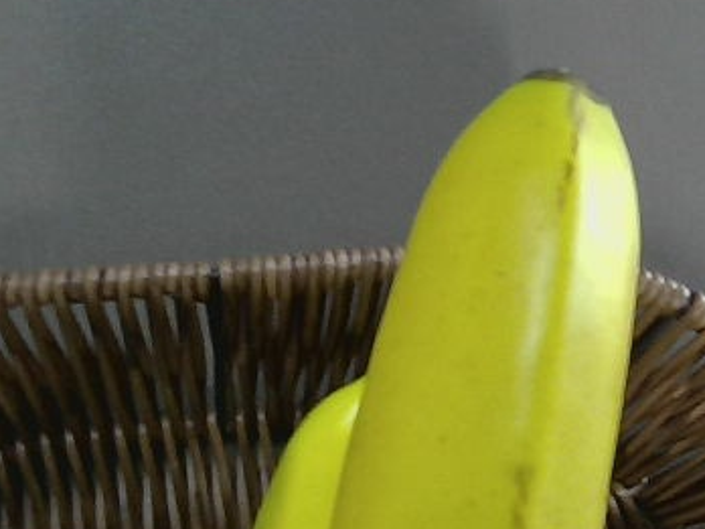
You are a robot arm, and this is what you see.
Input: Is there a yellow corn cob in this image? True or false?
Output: false
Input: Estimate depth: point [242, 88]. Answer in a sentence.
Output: Point [242, 88] sits 24.6cm from the camera.
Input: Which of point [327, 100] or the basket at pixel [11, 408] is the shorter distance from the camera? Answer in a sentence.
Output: Out of point [327, 100] and the basket at pixel [11, 408], closest to the camera is the basket at pixel [11, 408].
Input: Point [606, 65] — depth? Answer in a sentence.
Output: Relative to the camera, point [606, 65] sits at a depth of 26.1cm.
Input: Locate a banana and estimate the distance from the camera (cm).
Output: [485, 489], 12.6cm
